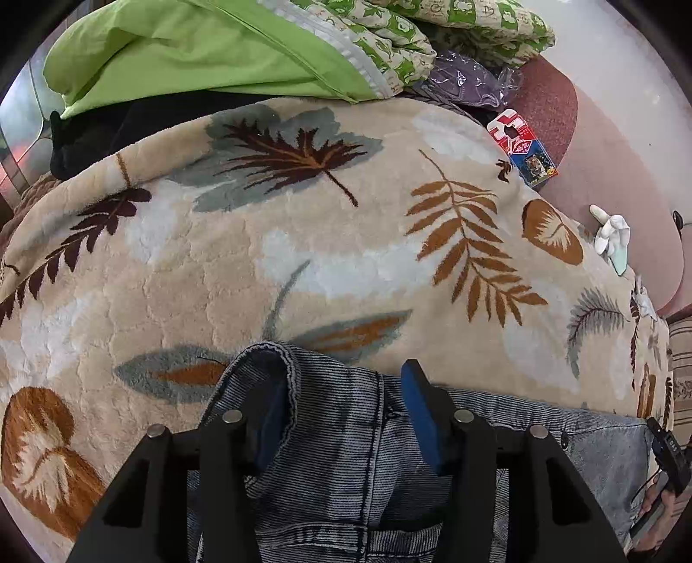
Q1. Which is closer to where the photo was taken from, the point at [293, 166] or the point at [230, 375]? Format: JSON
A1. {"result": "point at [230, 375]"}

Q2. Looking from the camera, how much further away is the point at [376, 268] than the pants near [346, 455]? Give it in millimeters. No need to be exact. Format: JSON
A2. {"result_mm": 64}

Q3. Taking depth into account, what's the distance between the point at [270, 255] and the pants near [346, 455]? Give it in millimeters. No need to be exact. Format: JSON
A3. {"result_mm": 113}

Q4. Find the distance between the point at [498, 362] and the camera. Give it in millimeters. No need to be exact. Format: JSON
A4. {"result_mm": 154}

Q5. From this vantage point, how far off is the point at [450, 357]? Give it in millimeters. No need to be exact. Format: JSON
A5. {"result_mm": 146}

